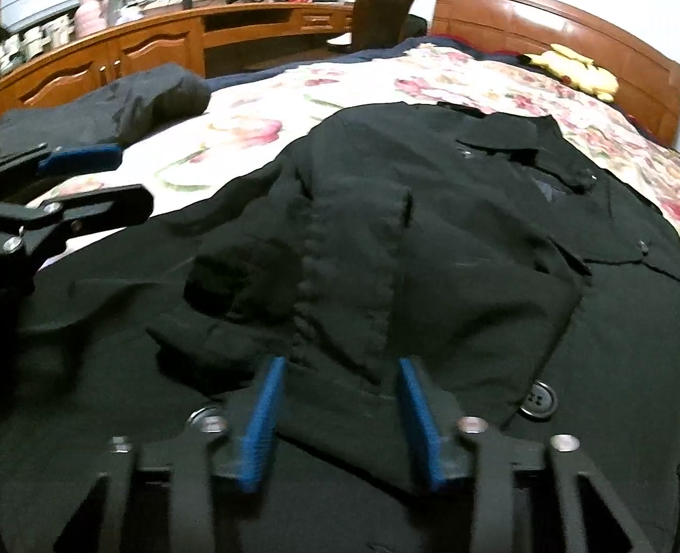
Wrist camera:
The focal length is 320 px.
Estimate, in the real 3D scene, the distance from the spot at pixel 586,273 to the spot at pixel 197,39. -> Around 134.6 cm.
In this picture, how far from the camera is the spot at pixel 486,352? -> Around 13.6 cm.
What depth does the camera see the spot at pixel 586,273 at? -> Around 19.8 cm.
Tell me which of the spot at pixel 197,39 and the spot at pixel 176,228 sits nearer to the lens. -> The spot at pixel 176,228.
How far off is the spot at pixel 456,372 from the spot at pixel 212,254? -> Around 12.4 cm.
